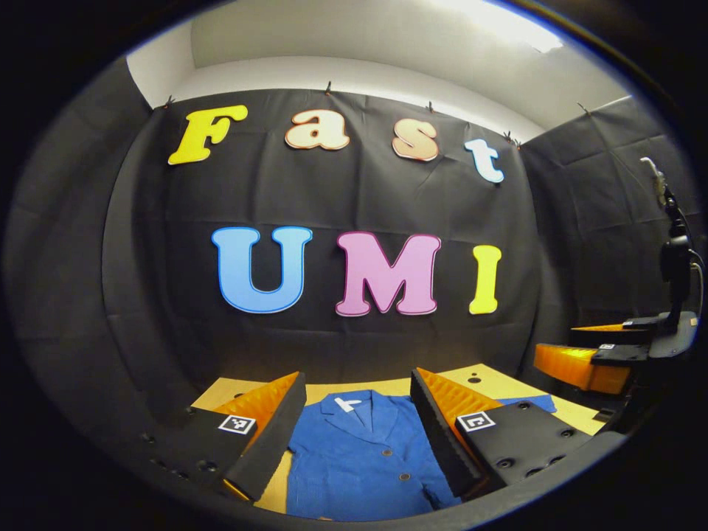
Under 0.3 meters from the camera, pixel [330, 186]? No
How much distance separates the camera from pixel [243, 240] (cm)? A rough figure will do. Somewhere near 67 centimeters.
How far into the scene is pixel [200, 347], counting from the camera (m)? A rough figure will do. About 0.65 meters.
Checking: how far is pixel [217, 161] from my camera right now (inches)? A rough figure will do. It's 25 inches away.
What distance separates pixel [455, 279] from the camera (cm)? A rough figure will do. 80 centimeters from the camera.
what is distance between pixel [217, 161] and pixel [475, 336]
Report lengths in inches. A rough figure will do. About 48 inches, straight-line.
